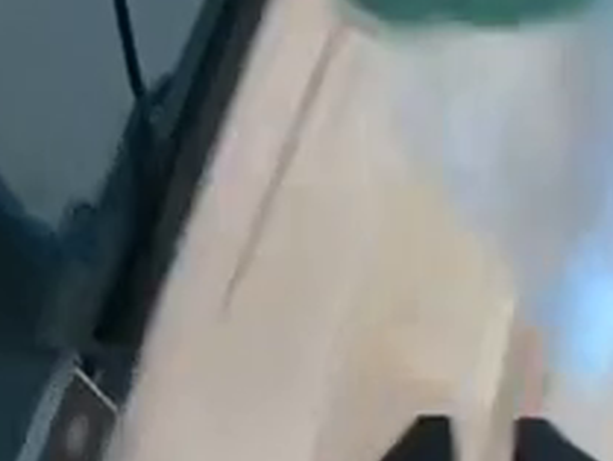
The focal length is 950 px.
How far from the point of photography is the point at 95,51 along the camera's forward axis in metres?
1.208

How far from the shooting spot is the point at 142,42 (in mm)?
1210

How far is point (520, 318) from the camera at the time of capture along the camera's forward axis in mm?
268

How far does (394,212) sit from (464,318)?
1.52 inches

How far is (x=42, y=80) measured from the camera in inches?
46.88

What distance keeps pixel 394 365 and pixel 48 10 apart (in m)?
1.077

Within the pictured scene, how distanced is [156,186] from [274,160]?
0.036 meters

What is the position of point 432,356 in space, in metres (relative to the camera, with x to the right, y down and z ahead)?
(0.036, 0.036, 0.263)

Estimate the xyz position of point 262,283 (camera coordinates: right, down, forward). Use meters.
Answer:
(-0.012, 0.015, 0.274)

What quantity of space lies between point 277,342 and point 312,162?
5.8cm

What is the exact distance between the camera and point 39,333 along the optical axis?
219 millimetres

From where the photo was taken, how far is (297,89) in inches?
11.85

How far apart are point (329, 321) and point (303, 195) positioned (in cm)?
4.1

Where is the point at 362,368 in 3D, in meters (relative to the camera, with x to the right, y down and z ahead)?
(0.016, 0.039, 0.262)

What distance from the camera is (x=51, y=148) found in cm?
115.0

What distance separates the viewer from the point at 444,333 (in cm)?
26.6

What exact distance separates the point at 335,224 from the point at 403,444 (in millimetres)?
185

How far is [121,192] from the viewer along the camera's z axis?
0.273m
